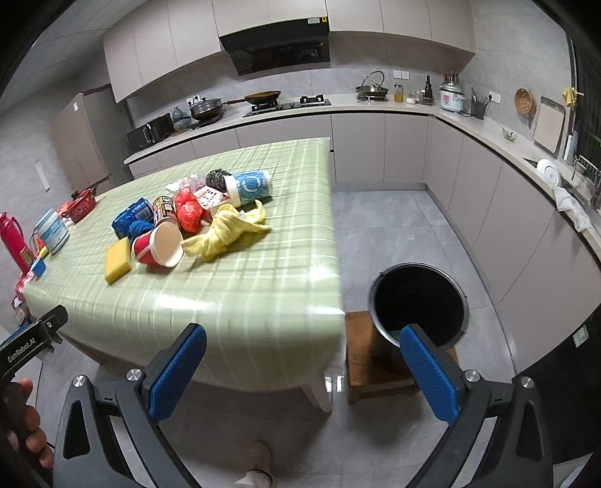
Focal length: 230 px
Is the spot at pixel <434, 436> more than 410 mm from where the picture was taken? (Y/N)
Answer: Y
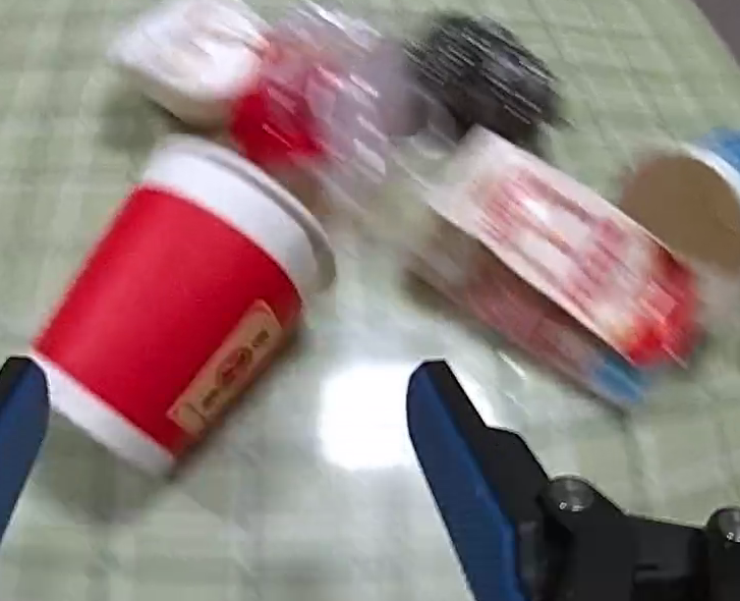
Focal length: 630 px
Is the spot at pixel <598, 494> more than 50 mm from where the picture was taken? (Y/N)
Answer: Y
